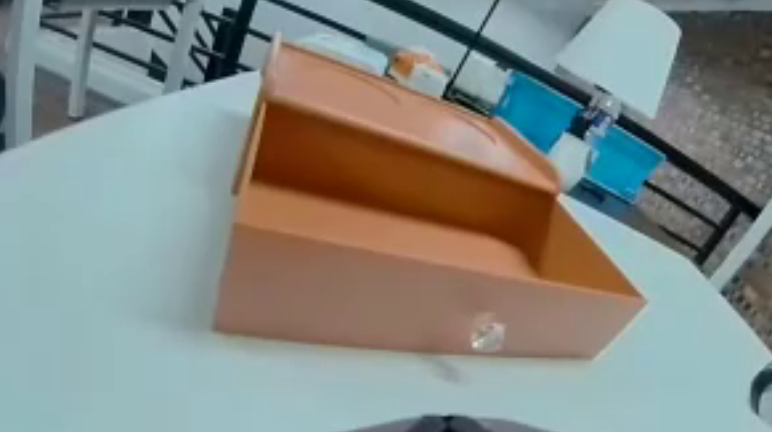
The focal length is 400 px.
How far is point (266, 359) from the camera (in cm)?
15.0
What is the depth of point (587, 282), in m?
0.28
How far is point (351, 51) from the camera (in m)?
0.41
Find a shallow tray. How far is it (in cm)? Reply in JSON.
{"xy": [470, 239], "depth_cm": 31.4}
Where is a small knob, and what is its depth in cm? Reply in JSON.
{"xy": [486, 332], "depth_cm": 18.7}
